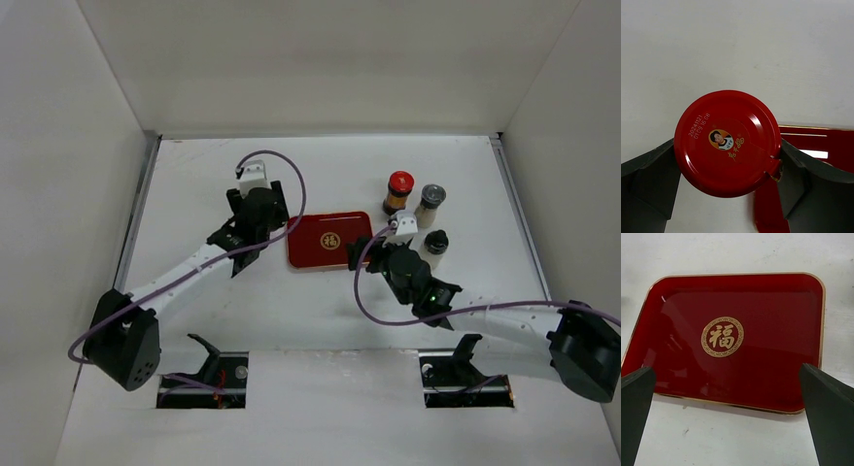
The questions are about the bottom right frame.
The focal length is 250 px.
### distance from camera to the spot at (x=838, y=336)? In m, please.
about 0.280 m

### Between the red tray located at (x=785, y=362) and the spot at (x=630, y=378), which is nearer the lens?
the spot at (x=630, y=378)

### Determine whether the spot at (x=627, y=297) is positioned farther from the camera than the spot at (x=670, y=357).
yes

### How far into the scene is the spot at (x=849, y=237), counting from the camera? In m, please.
about 0.326 m

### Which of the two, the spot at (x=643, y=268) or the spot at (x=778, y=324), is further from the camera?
the spot at (x=643, y=268)

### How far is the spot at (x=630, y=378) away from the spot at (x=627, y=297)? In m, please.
about 0.313 m

